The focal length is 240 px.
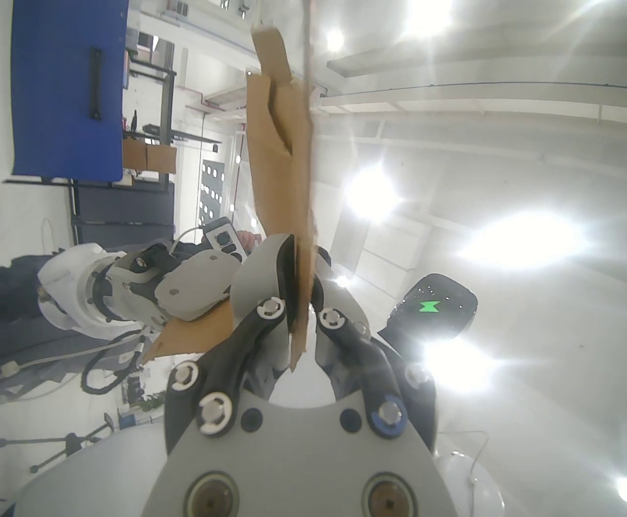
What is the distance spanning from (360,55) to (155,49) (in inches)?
188.24

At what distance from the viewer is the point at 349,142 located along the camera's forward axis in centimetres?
577.3

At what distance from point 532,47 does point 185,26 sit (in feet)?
19.18

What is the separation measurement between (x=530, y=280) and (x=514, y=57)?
3.32 meters

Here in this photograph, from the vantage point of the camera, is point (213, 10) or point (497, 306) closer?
point (497, 306)

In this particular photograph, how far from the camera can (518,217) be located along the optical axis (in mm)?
3495

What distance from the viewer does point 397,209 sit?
5177mm

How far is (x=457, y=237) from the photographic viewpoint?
421.1cm

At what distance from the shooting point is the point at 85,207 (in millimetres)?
3386

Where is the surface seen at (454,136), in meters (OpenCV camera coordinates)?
(2.780, -2.266, 4.216)

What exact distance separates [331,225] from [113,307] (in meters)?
6.15

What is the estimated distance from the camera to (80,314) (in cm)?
22.2

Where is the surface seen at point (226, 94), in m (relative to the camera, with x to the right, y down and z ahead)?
(-2.257, -4.732, 6.597)

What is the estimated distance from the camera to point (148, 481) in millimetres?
266

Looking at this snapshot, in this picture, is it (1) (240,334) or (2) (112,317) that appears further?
(2) (112,317)

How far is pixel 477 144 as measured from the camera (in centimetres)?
390.8

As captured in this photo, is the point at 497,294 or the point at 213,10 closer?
the point at 497,294

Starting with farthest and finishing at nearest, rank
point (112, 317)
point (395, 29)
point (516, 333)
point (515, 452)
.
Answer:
point (395, 29), point (516, 333), point (515, 452), point (112, 317)

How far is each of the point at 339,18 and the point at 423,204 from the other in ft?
13.21

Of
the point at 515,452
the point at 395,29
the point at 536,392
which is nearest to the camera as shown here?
the point at 515,452

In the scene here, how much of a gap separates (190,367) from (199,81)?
8.32 meters

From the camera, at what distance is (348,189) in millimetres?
5878

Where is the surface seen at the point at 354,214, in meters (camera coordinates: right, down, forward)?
(1.246, -1.106, 5.868)
